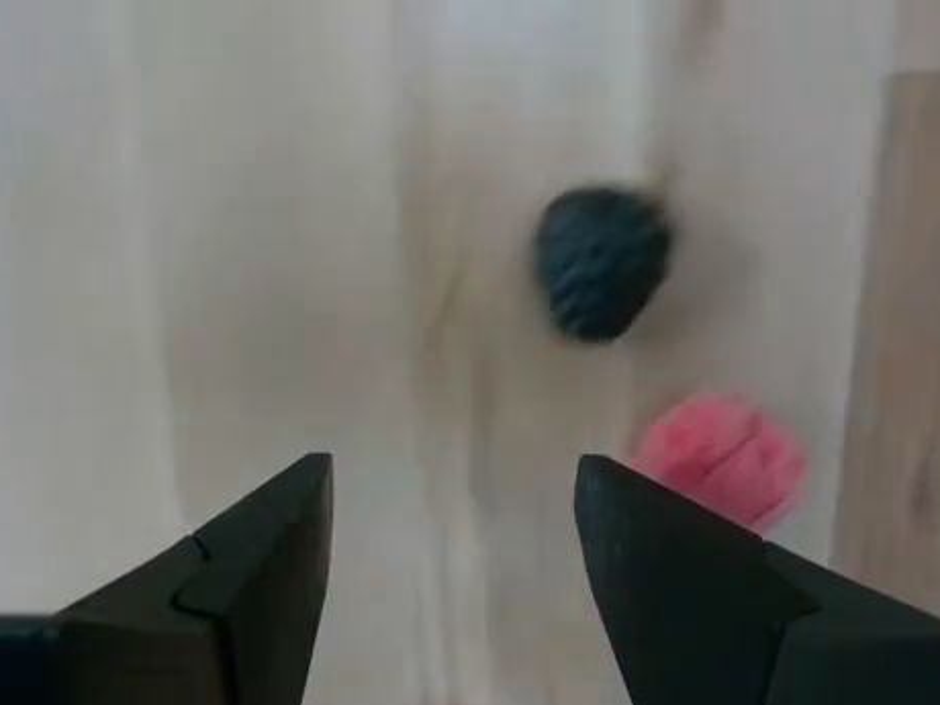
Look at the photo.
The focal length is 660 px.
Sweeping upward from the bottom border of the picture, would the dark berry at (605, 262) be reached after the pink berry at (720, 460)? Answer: yes
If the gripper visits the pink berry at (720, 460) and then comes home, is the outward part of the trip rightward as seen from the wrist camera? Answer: yes
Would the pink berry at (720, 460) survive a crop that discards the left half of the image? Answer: yes
